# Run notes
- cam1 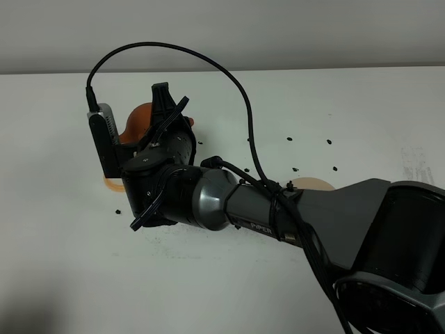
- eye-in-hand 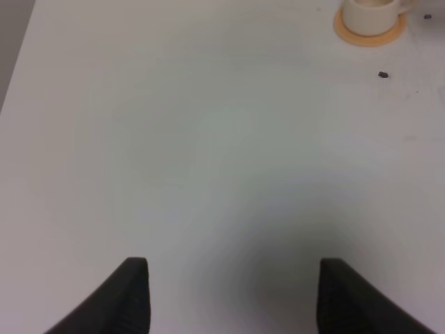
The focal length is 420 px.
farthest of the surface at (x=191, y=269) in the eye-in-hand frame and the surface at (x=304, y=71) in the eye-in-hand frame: The surface at (x=304, y=71) in the eye-in-hand frame
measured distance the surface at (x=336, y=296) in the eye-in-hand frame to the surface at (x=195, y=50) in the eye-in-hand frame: 38.5 cm
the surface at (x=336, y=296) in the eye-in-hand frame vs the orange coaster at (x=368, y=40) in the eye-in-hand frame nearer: The surface at (x=336, y=296) in the eye-in-hand frame
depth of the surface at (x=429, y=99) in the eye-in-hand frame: 36.6 cm
